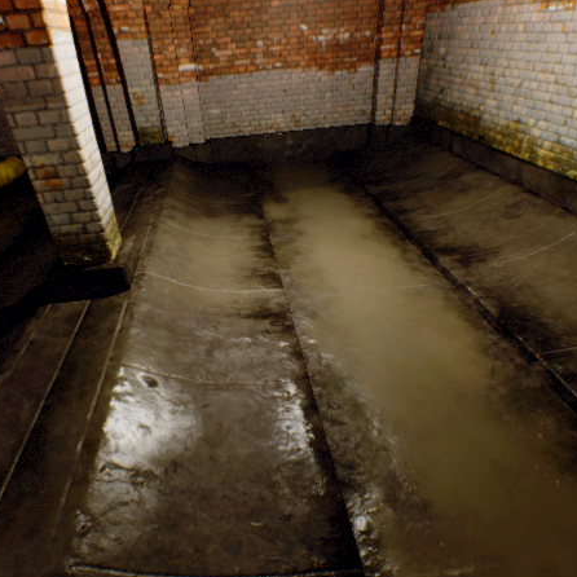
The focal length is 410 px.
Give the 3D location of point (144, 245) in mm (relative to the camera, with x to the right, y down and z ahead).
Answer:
(-1512, -445, 4186)

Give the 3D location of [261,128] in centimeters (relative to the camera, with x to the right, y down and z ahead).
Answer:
(-54, -304, 796)

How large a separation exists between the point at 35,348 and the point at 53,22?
85.5 inches

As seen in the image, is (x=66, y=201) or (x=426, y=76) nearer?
(x=66, y=201)

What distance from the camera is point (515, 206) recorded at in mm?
4933

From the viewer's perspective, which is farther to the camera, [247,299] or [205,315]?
[247,299]

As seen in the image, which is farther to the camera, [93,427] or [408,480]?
[408,480]

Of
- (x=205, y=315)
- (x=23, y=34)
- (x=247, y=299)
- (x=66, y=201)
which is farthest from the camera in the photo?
(x=247, y=299)

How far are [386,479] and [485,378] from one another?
1.20 m

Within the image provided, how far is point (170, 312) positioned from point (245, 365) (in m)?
0.82

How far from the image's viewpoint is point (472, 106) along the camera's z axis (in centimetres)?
617

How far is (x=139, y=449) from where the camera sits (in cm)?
220

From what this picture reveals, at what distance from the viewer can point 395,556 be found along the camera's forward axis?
82.7 inches

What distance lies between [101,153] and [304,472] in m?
7.12

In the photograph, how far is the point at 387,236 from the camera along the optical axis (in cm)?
528

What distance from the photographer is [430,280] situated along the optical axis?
4359mm

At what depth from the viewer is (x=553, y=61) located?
469 cm

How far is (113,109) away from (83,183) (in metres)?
4.80

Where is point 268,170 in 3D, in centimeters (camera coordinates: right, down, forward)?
(-42, -226, 798)

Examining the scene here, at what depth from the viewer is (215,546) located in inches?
76.3

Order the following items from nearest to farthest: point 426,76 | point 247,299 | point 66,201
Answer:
point 66,201 < point 247,299 < point 426,76

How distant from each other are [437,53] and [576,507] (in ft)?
22.2

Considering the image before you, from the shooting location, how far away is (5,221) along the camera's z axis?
625 centimetres
